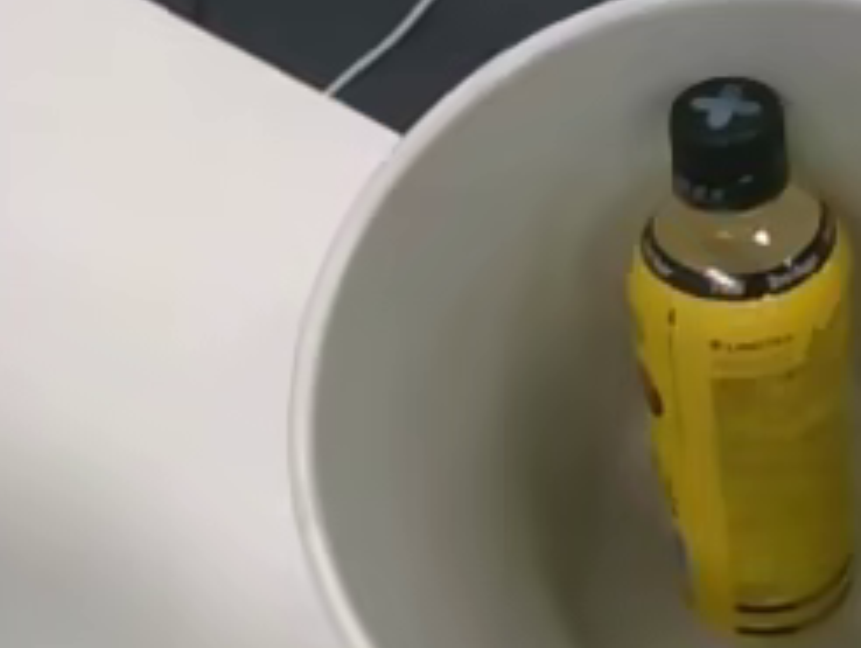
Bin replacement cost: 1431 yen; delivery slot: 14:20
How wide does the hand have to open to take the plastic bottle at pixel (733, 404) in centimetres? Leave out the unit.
6.1

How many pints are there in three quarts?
6 pints

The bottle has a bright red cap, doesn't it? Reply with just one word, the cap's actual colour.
Black

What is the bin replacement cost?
1431 yen

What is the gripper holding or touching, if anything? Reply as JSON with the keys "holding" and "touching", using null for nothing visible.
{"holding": null, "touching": null}

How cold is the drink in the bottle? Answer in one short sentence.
I can't tell the drink's temperature from a photo.

